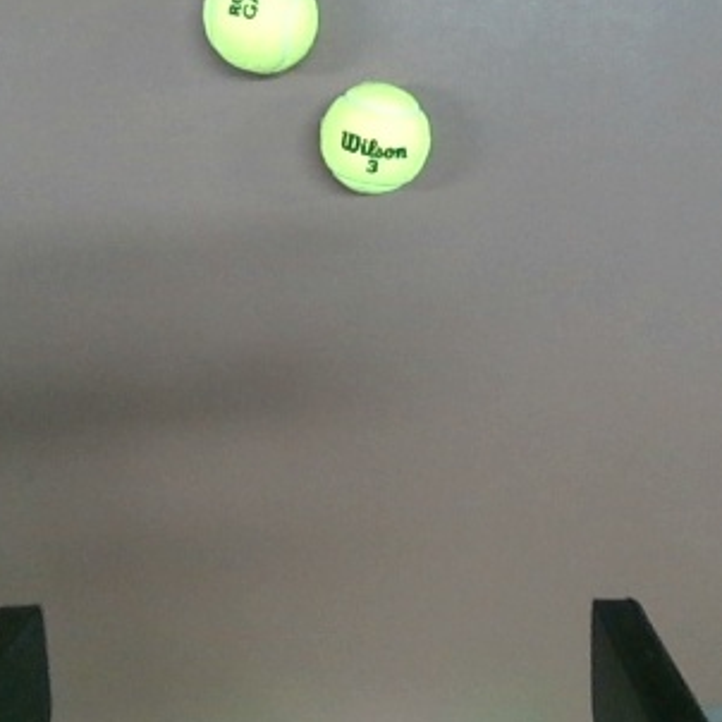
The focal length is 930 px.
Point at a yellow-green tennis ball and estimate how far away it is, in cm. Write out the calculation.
Pixel: (261, 8)
Opposite edges: (204, 15), (316, 15)
Apparent size = 316 - 204 = 112 px
True size ≈ 6.5 cm
Distance from the camera = focal length · true size / apparent size = 930 · 6.5 / 112 = 54.0 cm
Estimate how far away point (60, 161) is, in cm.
61.1
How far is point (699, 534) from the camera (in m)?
0.671
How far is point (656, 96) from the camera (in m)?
0.603
